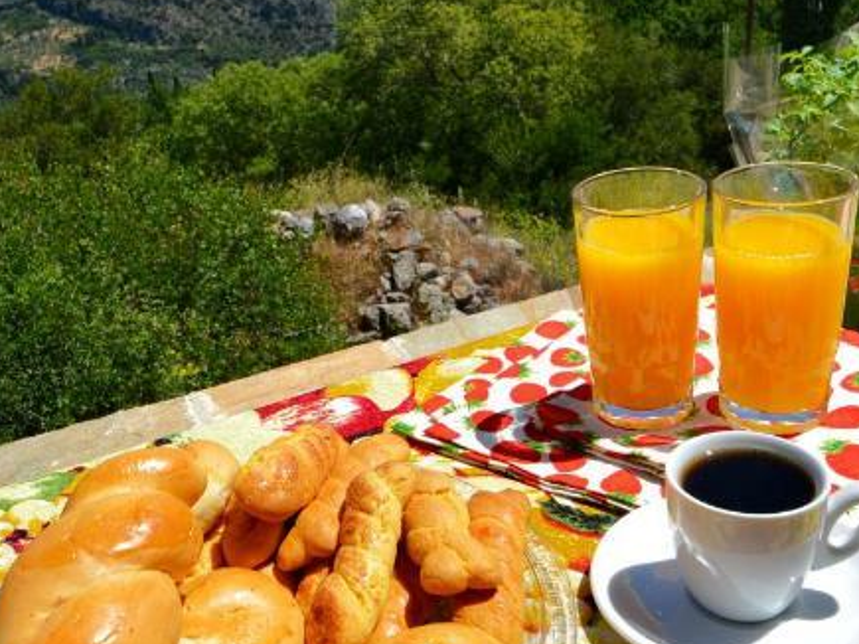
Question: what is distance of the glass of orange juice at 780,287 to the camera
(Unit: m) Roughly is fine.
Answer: about 0.68 meters

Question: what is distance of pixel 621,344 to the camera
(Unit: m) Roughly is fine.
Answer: about 0.73 meters

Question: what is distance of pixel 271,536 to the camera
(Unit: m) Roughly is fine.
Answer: about 0.57 meters

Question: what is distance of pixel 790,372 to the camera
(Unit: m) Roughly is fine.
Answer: about 0.71 meters

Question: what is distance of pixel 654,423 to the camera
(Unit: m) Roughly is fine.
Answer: about 0.73 meters

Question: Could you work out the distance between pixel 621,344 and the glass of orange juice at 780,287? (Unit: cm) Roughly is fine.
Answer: about 9 centimeters

